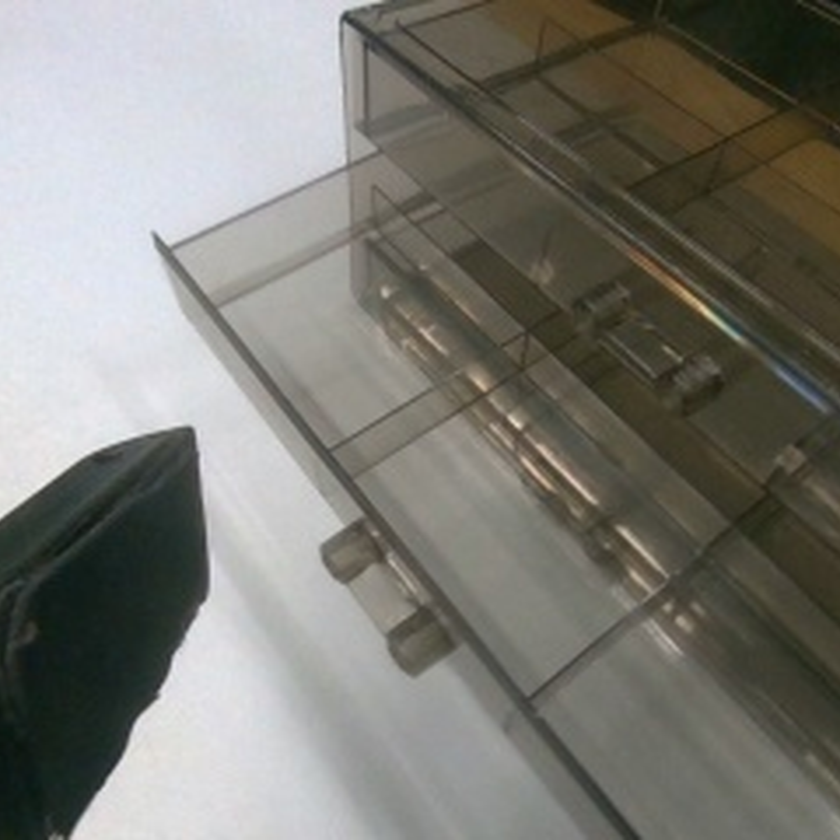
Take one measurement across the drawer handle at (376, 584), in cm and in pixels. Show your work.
True span ≈ 3.5 cm
Edges: (338, 532), (433, 662)
Span in pixels = √((433 - 338)² + (662 - 532)²) = 161 px
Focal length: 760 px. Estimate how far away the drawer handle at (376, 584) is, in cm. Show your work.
Depth = focal length × true span / span in pixels = 760 × 3.5 / 161 = 16.5 cm
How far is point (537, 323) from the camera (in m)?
0.195
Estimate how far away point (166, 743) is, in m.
0.187
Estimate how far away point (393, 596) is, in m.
0.162
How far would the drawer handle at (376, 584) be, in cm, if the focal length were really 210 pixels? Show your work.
Depth = focal length × true span / span in pixels = 210 × 3.5 / 161 = 4.6 cm
